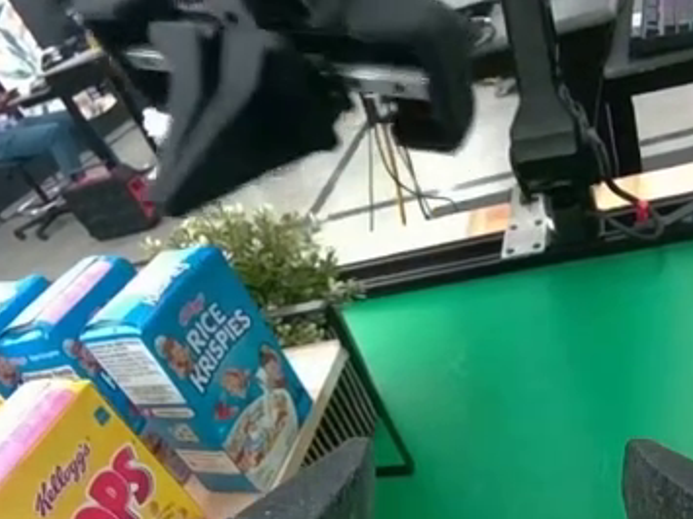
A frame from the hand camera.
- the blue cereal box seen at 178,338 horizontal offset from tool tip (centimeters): left: 13.5
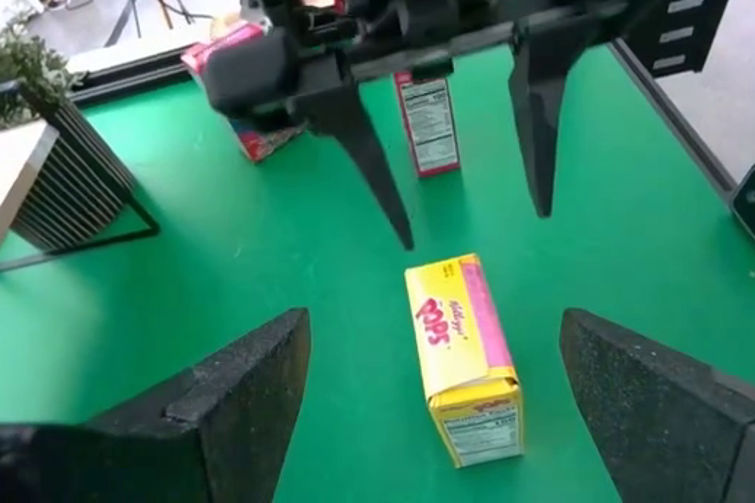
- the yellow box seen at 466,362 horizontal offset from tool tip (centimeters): right: 2.0
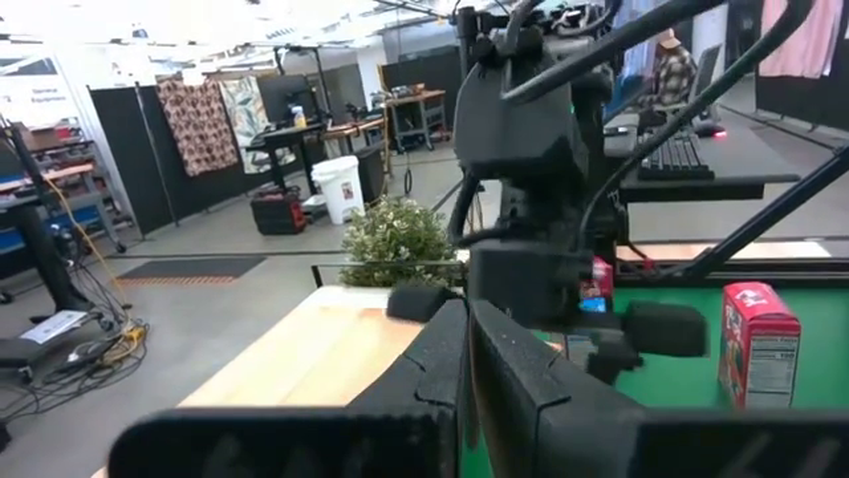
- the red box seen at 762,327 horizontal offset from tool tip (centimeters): right: 29.3
